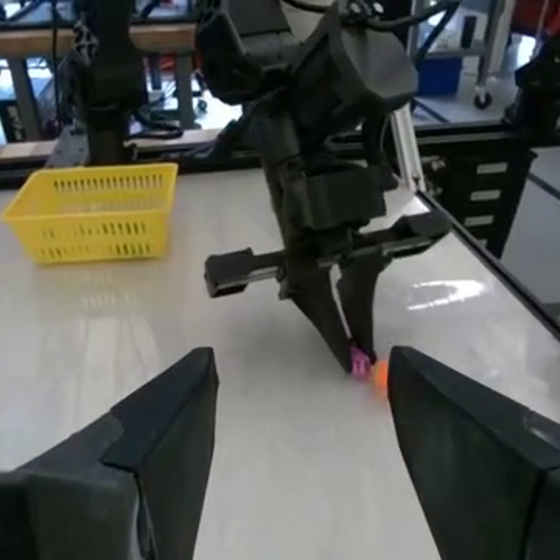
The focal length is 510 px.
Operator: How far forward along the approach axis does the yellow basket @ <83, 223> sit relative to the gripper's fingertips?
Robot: about 34.5 centimeters
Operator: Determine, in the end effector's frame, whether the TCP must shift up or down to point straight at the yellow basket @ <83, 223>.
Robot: down
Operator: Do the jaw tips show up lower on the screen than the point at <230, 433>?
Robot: no
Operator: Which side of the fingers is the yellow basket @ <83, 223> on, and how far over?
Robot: left by 16.5 centimeters
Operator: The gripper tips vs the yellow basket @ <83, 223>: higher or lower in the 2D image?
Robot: lower
